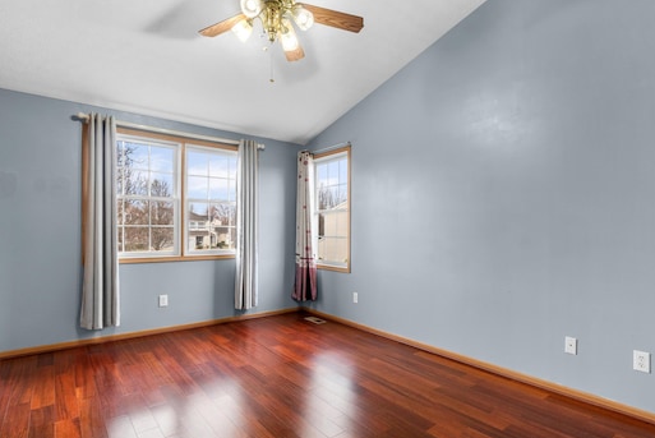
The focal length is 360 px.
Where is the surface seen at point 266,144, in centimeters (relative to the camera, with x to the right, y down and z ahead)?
(-79, -99, 494)

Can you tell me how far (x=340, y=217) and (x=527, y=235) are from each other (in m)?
2.43

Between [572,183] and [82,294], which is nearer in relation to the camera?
[572,183]

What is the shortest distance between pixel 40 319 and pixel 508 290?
4177mm

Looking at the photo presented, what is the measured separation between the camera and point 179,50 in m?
3.26

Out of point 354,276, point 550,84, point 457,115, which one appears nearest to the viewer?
point 550,84

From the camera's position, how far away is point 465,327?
3038 millimetres

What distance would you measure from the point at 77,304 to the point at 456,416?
11.8 feet

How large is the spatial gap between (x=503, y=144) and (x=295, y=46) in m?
1.78

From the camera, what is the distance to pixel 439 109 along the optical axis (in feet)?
10.9

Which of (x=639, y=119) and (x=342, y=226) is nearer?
(x=639, y=119)

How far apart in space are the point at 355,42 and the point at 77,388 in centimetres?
357

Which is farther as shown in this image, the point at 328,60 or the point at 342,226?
the point at 342,226

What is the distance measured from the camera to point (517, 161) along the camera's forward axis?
2.72 metres

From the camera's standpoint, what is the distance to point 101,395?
8.57ft

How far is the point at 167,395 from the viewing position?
8.44 ft

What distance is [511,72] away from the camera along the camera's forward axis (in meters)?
2.80

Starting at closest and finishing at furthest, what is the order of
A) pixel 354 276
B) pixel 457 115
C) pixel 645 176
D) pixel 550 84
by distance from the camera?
1. pixel 645 176
2. pixel 550 84
3. pixel 457 115
4. pixel 354 276

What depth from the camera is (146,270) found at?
13.3ft

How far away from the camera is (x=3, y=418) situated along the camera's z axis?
2.34m

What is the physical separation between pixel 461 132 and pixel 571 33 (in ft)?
3.36

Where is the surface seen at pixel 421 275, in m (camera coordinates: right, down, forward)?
(0.94, 0.55, 3.45)

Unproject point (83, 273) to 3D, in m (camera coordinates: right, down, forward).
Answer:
(-2.35, 0.54, 3.71)
